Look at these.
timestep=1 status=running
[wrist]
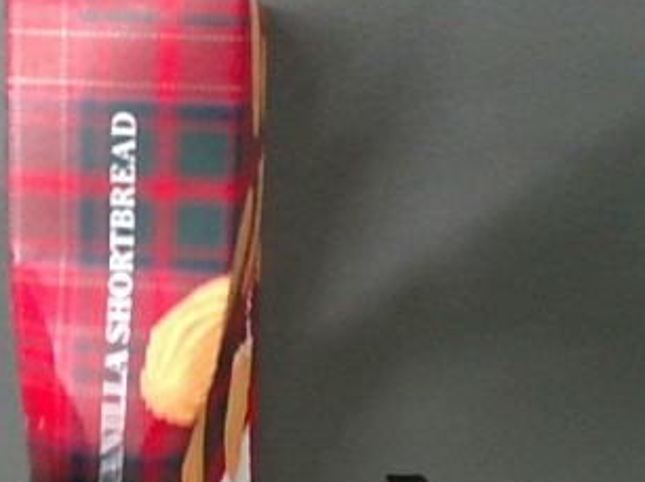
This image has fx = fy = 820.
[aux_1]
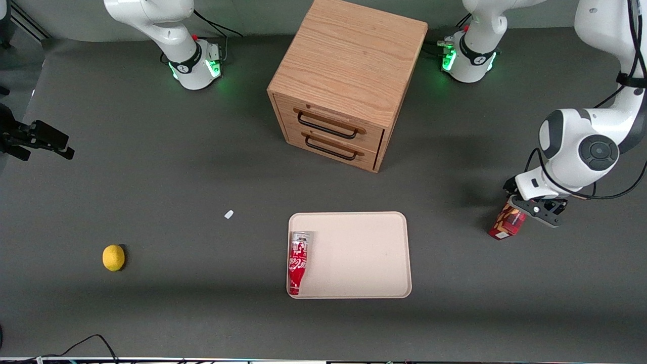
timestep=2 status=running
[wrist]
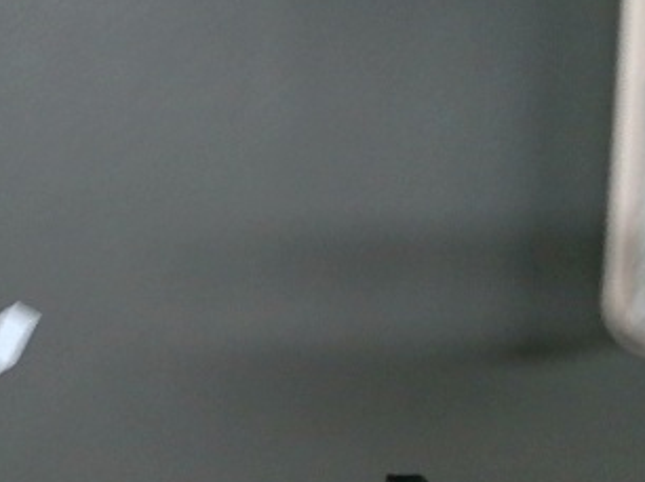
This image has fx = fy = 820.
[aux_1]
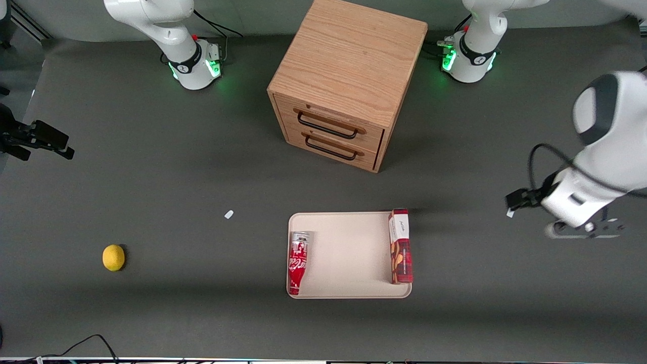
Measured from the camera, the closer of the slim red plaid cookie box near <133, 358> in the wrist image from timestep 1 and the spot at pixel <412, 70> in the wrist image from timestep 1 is the slim red plaid cookie box near <133, 358> in the wrist image from timestep 1.
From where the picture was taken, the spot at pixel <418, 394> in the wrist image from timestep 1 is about 26 cm away.
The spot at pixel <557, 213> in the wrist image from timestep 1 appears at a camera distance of 25 cm.
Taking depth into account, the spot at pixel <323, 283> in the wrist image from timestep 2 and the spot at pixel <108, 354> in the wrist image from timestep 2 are 13 cm apart.
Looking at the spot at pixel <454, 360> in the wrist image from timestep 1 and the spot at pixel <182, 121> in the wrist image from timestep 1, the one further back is the spot at pixel <454, 360> in the wrist image from timestep 1.
